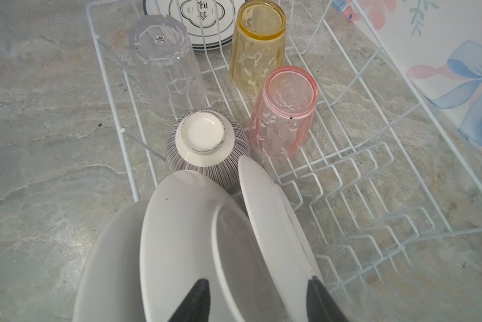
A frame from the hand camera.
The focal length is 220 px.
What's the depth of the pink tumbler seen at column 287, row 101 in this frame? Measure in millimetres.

~247 millimetres

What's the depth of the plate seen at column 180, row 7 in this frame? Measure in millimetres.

~405 millimetres

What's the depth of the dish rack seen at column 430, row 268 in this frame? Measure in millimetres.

~319 millimetres

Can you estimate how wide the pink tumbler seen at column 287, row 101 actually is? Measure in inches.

~2.6 inches

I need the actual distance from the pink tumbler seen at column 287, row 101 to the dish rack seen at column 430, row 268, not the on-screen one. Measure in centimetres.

~30.3 centimetres

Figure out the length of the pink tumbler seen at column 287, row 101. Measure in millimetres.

~112 millimetres

